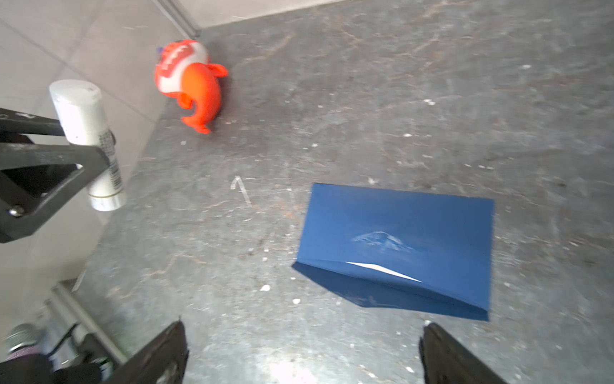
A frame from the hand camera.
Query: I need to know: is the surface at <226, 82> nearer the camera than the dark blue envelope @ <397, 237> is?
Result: No.
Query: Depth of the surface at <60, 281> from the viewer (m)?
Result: About 0.581 m.
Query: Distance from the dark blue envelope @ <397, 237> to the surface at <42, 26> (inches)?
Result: About 30.6 in.
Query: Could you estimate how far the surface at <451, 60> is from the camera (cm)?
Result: About 33.9 cm.
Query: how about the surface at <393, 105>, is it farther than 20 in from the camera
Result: No.
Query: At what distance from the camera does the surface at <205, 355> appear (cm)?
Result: About 34.6 cm.
